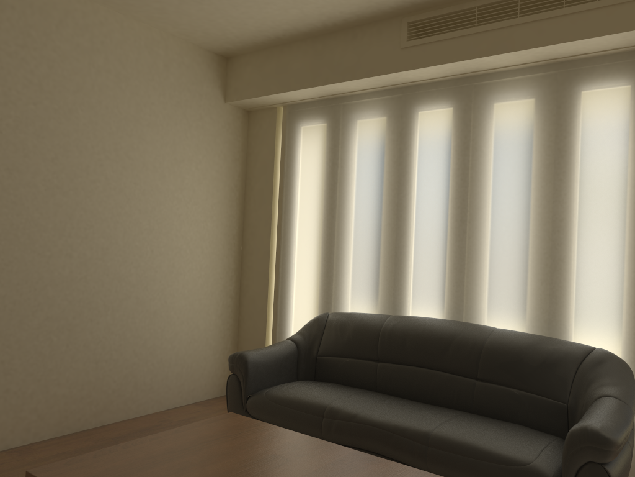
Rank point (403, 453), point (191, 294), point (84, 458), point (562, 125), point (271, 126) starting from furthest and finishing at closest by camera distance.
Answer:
1. point (271, 126)
2. point (191, 294)
3. point (562, 125)
4. point (403, 453)
5. point (84, 458)

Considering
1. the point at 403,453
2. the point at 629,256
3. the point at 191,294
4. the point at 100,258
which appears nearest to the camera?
the point at 403,453

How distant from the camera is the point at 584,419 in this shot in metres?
2.48

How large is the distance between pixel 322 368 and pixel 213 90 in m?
2.53

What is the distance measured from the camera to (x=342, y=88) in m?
4.26

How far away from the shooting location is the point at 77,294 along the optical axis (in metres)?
3.81

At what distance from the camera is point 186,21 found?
13.5ft

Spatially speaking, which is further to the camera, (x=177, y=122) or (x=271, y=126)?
(x=271, y=126)

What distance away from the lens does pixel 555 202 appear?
3429 mm

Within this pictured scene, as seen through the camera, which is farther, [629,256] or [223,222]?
[223,222]

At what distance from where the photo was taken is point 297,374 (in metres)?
3.94

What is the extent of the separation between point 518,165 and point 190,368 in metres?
3.03

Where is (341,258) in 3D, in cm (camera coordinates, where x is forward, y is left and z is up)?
(438, -19, -16)

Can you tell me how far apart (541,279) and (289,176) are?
2.24 m

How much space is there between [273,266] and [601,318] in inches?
105

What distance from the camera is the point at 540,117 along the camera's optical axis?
11.5 feet

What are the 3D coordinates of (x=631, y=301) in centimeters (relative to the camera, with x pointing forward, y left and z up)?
(316, -180, -36)

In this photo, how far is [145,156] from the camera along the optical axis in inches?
166

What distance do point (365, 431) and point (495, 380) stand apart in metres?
0.83

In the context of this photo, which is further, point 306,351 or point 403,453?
point 306,351

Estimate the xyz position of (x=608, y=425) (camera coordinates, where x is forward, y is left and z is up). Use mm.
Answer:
(2404, -1270, -815)

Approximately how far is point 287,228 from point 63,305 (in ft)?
6.08

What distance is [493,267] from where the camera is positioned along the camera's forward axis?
365cm
